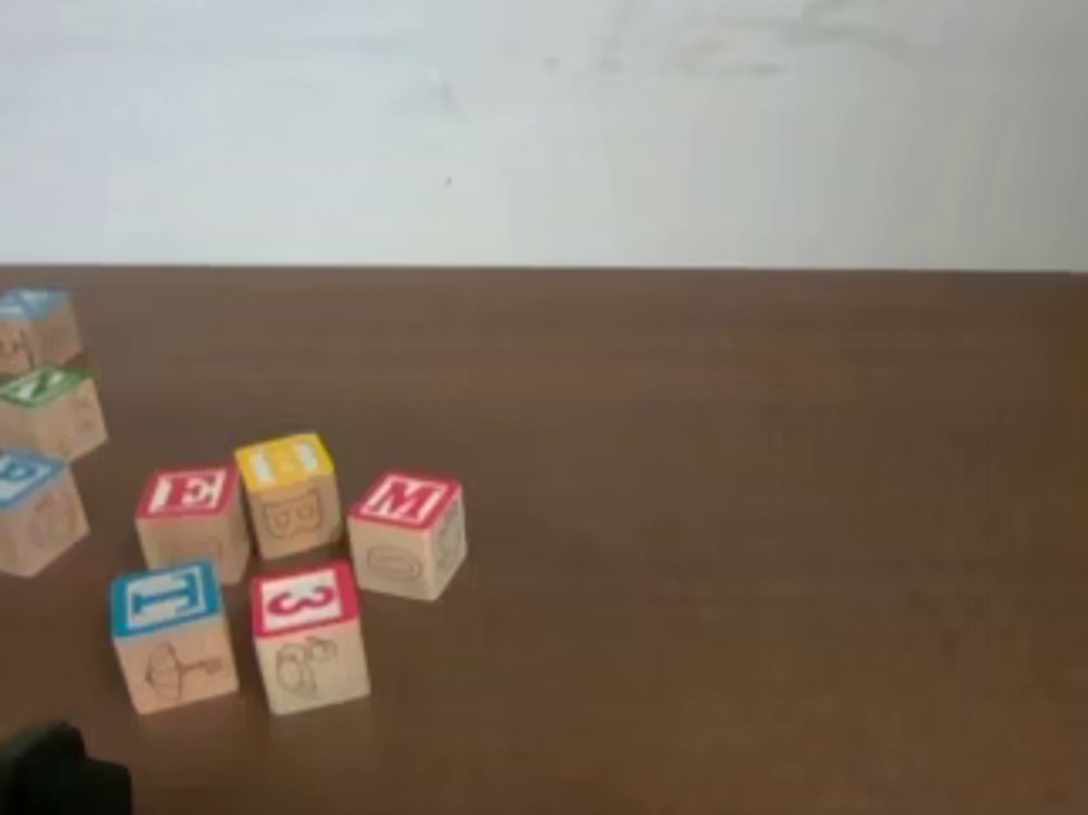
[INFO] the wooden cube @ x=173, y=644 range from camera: 12.7in
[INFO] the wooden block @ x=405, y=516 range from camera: 14.4in
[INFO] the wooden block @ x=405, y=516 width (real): 1.6in
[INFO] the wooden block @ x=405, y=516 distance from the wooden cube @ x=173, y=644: 3.2in
